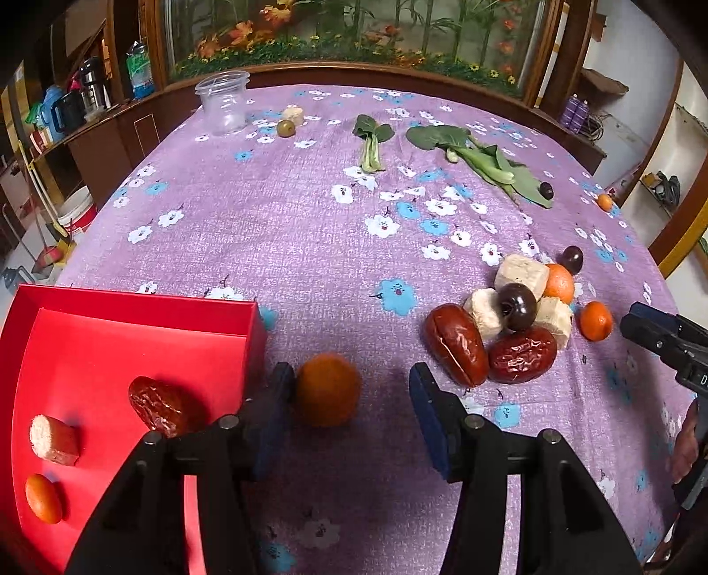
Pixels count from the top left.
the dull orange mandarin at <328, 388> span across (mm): 27
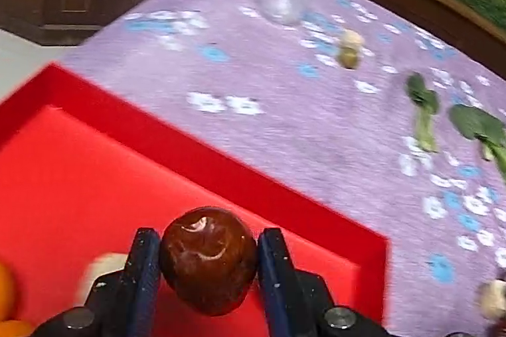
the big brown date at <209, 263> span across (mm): 29
